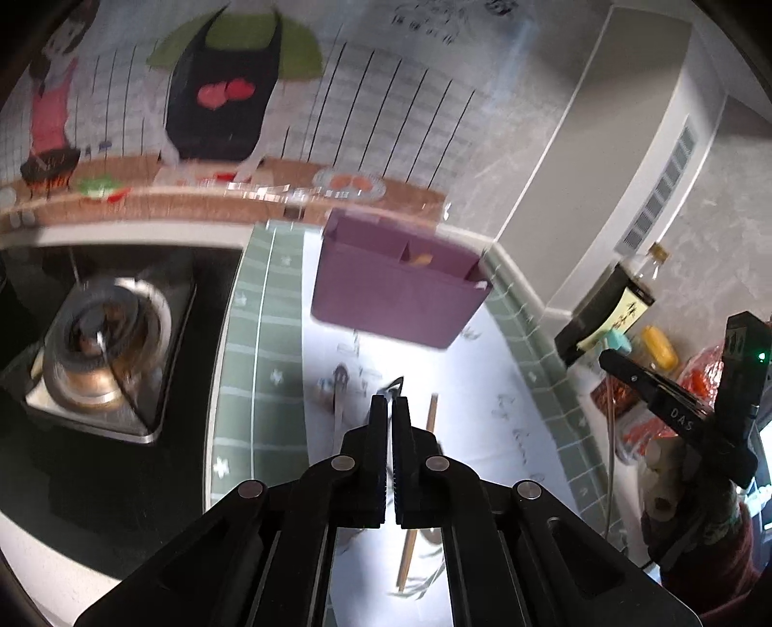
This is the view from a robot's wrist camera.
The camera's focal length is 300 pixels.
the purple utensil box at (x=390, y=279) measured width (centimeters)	18.1
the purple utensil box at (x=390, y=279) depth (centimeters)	29.5
